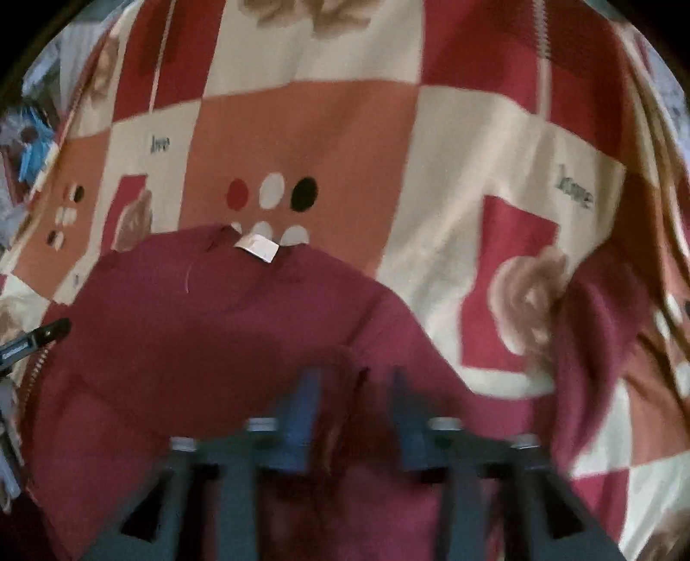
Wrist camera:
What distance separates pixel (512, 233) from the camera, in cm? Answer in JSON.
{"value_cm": 18.8}
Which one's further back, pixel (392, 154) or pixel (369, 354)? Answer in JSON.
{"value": "pixel (392, 154)"}
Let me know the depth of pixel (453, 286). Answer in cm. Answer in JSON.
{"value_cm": 18.9}
